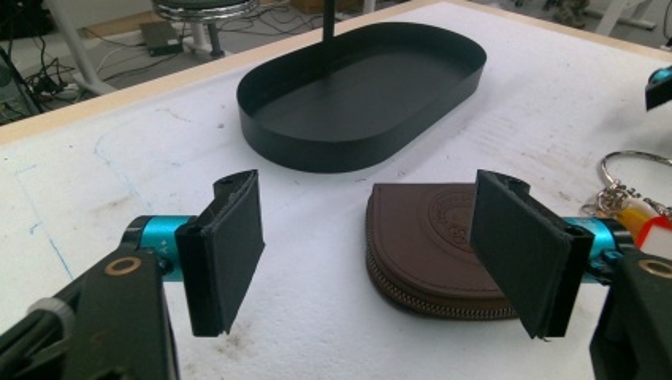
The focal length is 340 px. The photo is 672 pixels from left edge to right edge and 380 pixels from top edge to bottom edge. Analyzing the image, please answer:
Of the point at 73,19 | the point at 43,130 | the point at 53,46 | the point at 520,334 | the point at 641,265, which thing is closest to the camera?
the point at 641,265

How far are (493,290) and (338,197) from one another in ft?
0.385

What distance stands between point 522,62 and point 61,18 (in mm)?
1659

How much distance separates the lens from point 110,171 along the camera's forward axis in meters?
0.257

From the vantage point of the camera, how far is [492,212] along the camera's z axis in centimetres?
9.9

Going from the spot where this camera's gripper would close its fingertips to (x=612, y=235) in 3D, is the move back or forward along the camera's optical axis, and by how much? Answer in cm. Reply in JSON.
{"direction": "back", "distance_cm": 3.2}

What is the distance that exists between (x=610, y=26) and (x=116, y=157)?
292.6 centimetres

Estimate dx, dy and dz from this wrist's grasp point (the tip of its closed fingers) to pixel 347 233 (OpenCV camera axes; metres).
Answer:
(-0.002, 0.022, 0.109)

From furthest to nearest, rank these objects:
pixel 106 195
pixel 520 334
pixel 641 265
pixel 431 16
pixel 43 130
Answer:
pixel 431 16, pixel 43 130, pixel 106 195, pixel 520 334, pixel 641 265

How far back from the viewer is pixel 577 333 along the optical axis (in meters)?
0.179

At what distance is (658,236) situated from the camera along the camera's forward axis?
0.219 metres

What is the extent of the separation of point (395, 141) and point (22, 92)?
60.60 inches

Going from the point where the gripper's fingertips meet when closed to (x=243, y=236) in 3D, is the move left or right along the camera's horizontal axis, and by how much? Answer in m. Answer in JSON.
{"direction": "left", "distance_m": 0.035}

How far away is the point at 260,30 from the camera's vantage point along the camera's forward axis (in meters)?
2.153

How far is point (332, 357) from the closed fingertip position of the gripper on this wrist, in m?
0.093

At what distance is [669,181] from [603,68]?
0.224 meters

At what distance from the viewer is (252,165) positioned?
26.9cm

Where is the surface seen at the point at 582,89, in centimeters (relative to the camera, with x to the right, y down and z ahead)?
(28.0, -11.2, 38.4)

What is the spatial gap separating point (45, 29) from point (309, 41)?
2041 mm

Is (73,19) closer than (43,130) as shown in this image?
No

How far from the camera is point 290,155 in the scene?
258mm

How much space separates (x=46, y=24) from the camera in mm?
1756

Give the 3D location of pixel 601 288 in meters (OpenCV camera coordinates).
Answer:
(0.156, 0.059, 0.199)

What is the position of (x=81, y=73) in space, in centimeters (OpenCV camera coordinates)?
(-110.0, -50.0, 147.9)

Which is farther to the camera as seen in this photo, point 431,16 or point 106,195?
point 431,16

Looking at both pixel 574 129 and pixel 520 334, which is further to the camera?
pixel 574 129

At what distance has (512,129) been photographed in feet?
1.046
